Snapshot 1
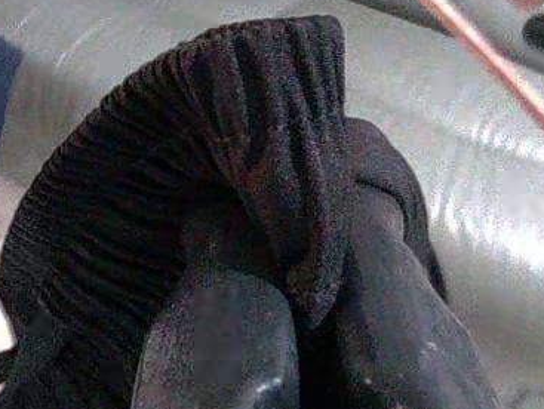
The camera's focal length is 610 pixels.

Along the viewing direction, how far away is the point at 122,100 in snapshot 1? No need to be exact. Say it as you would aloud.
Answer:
Four inches.
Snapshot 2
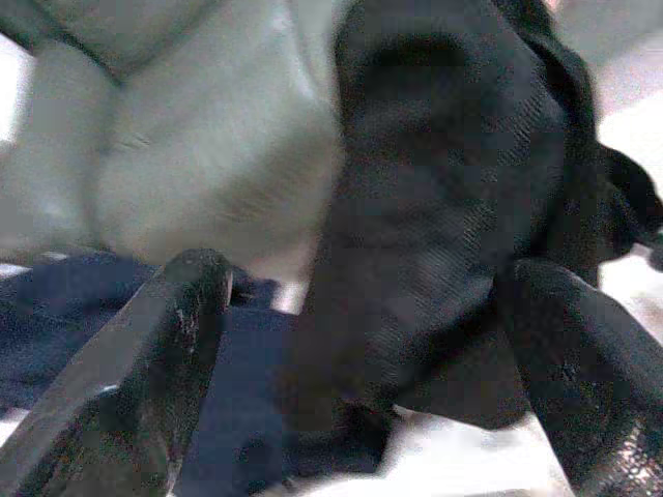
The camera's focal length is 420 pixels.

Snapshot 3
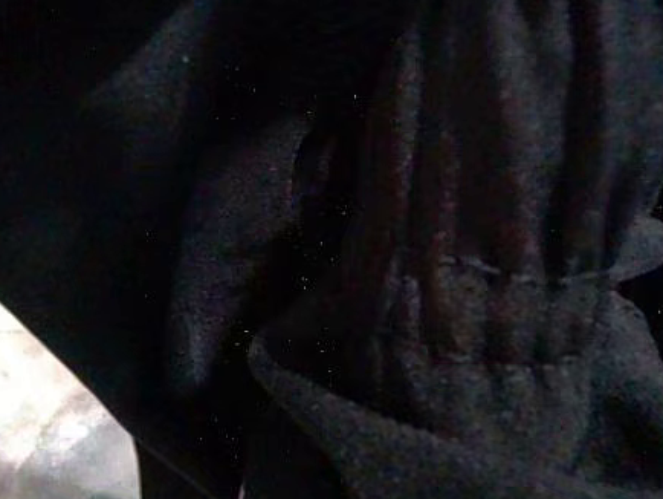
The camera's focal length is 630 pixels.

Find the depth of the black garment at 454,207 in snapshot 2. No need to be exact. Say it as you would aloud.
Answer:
Four inches.
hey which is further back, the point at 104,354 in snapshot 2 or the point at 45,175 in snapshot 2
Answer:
The point at 45,175 in snapshot 2.
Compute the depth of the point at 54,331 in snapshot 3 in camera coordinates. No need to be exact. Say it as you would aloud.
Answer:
Four inches.
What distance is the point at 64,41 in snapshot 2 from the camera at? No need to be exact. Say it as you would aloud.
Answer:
Thirty-nine inches.
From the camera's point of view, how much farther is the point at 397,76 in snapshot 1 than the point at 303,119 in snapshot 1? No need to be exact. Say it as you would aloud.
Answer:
Thirty-one inches.
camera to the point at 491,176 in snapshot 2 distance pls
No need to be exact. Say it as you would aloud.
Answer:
Four inches.
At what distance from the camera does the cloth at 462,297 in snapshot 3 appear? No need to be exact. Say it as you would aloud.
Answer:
Two inches.
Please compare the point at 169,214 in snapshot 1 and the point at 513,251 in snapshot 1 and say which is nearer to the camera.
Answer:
The point at 169,214 in snapshot 1.
